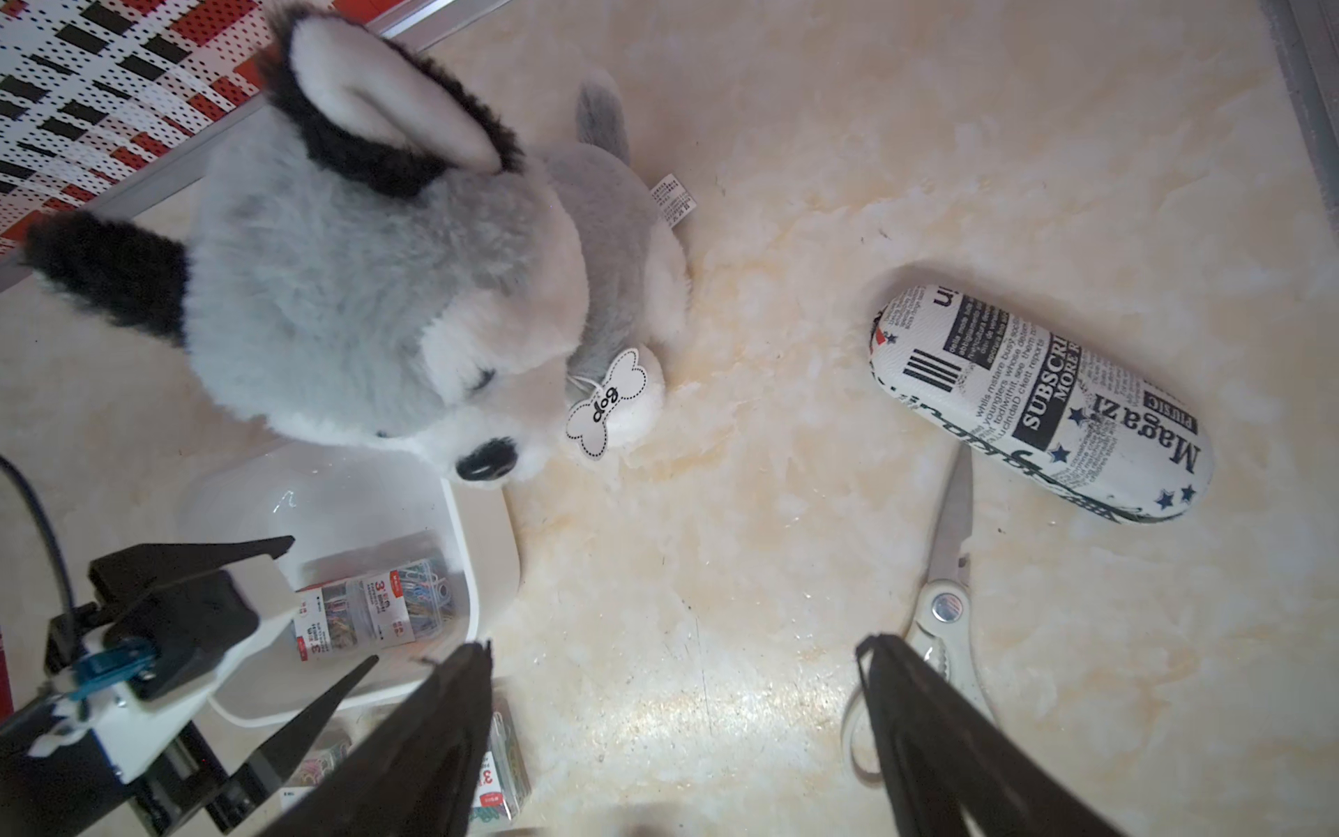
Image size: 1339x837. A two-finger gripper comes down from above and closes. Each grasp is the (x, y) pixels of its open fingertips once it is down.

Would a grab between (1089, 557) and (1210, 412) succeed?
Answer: No

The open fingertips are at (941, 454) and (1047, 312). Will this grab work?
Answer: Yes

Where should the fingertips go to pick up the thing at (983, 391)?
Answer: [[969, 472], [1062, 320]]

